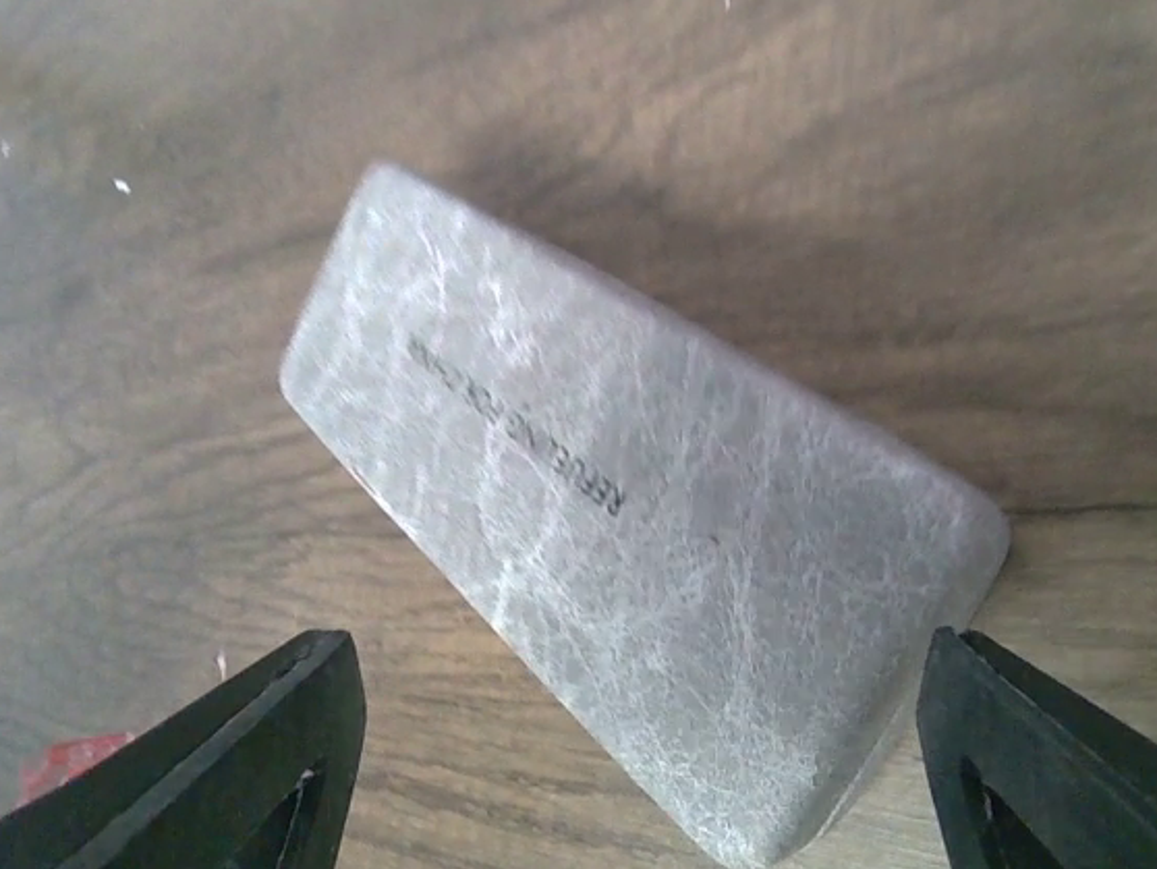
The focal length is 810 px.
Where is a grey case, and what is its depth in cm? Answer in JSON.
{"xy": [722, 563], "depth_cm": 12.2}
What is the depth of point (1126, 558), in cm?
12.2
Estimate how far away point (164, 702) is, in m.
0.28
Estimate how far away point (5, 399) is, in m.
0.42
